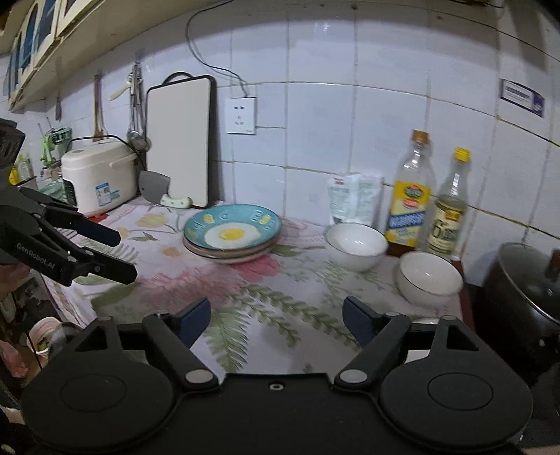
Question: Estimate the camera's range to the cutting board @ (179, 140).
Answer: It's roughly 661 millimetres from the lens.

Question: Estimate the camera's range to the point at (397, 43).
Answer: It's roughly 360 millimetres from the lens.

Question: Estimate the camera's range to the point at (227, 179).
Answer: It's roughly 702 millimetres from the lens.

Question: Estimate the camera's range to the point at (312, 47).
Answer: It's roughly 438 millimetres from the lens.

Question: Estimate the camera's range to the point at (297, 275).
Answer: It's roughly 462 millimetres from the lens.

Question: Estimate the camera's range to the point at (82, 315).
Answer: It's roughly 357 millimetres from the lens.

